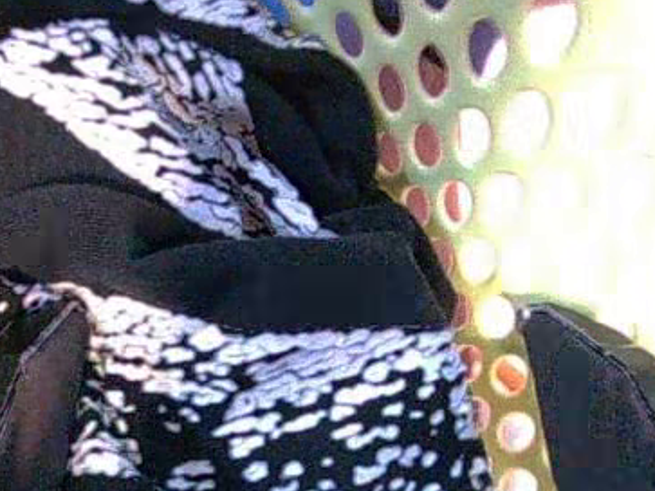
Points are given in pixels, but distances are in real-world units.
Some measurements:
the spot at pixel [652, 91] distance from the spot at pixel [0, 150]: 8.7 cm.
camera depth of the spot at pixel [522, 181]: 12.9 cm.
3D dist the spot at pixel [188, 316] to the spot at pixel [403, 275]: 3.0 cm.
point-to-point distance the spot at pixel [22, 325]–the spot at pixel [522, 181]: 8.3 cm.
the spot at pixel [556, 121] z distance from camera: 11.7 cm.
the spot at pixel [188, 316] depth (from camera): 9.9 cm.
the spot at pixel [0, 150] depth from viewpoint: 9.6 cm.
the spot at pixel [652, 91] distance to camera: 10.2 cm.
